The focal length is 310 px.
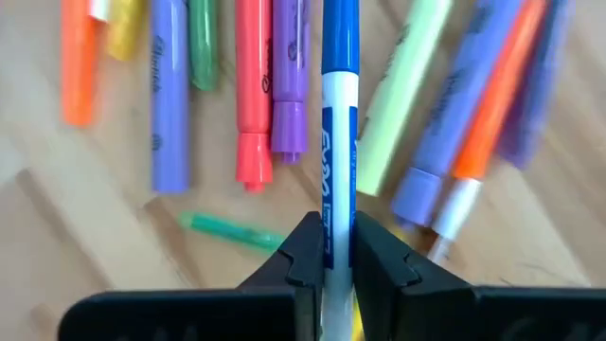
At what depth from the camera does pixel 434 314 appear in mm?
46

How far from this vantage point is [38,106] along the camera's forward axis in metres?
0.172

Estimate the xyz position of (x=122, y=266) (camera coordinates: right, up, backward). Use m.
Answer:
(-0.107, -0.055, -0.176)

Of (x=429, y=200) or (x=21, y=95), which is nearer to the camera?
(x=429, y=200)

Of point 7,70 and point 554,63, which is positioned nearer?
point 554,63

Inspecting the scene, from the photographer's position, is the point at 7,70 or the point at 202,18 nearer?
the point at 202,18

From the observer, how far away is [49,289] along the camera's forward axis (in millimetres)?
183

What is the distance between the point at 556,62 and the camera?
142mm

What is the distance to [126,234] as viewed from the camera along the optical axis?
0.570 feet

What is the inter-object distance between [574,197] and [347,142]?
0.432 ft

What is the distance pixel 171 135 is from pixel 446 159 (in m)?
0.129

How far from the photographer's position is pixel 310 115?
6.13 inches

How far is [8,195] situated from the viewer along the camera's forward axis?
179 millimetres

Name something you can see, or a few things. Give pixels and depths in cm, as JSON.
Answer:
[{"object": "blue-and-white marker", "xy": [338, 123], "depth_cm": 8.9}]

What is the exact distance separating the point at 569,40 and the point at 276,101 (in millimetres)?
138

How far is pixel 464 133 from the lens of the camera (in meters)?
0.138

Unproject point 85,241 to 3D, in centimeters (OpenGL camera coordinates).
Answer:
(-13.0, -4.1, -17.7)

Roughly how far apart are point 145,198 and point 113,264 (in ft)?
0.149
